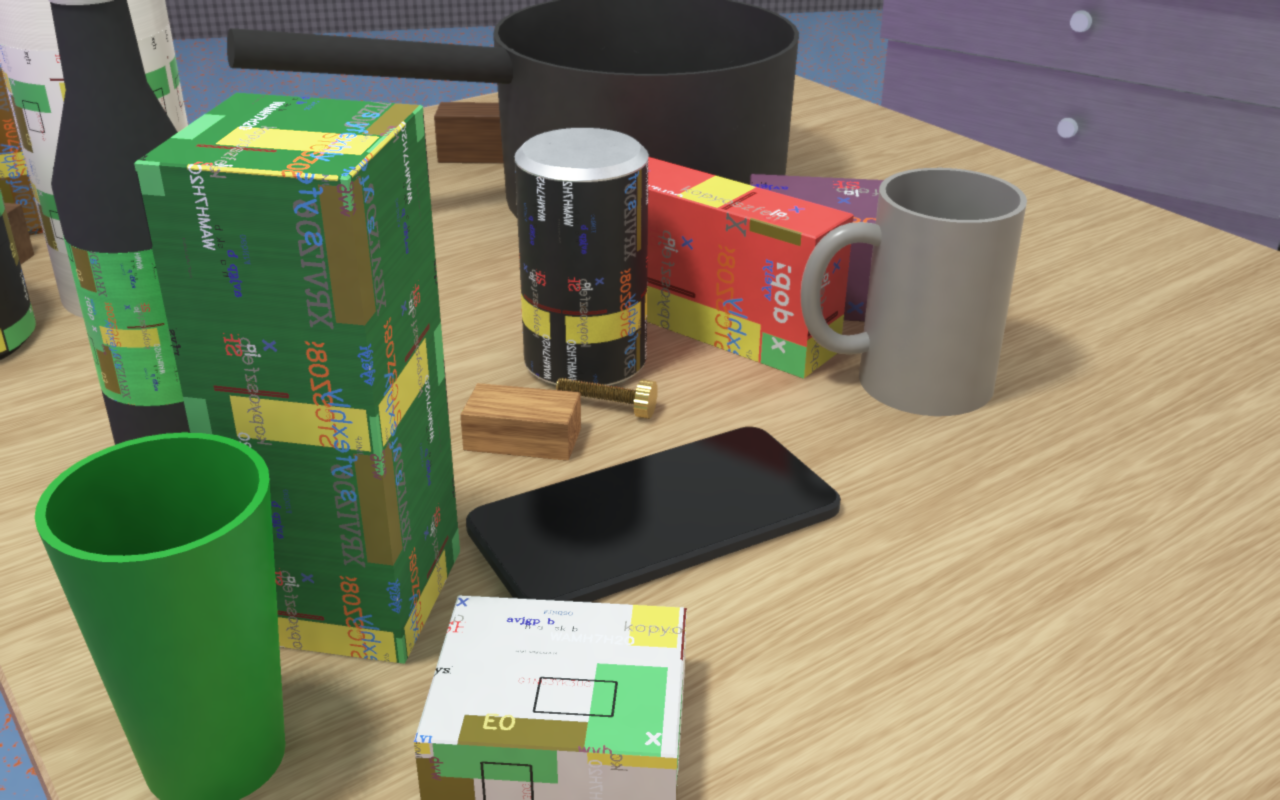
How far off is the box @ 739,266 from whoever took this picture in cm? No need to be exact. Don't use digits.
sixty-seven centimetres
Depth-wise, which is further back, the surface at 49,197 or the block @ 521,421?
the surface at 49,197
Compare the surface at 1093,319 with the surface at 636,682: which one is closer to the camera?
the surface at 636,682
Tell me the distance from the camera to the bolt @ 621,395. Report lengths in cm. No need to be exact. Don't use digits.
sixty-four centimetres
